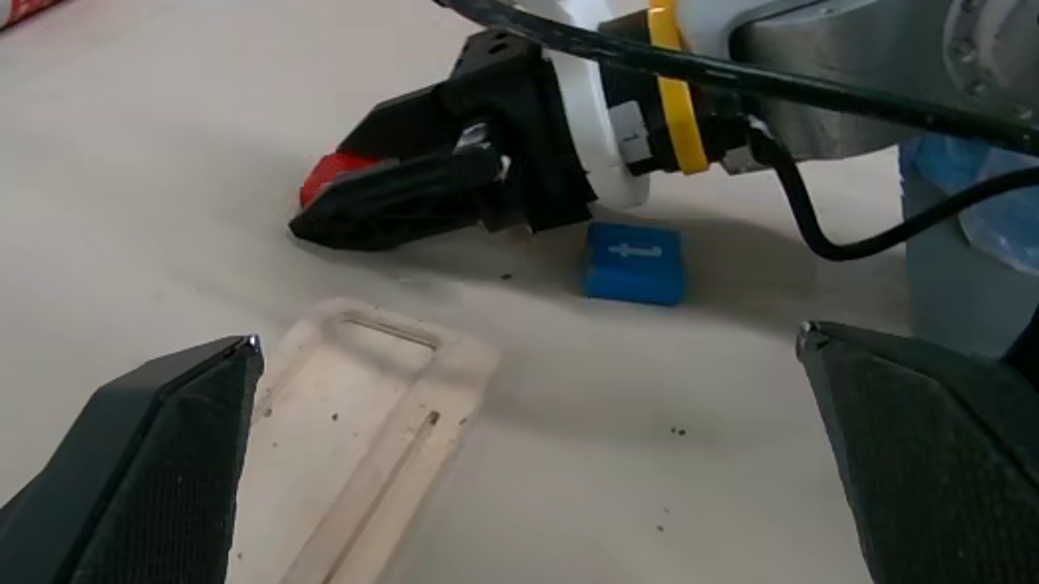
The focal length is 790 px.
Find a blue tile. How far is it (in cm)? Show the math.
Pixel: (632, 265)
Opposite edges: (588, 258), (685, 269)
Size in pixels = √((685 - 588)² + (269 - 258)²) = 98 px
Real size ≈ 3.1 cm
Depth = focal length · real size / size in pixels = 790 · 3.1 / 98 = 25.0 cm
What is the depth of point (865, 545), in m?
0.09
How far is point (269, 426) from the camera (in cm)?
20.2
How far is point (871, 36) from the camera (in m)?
0.20
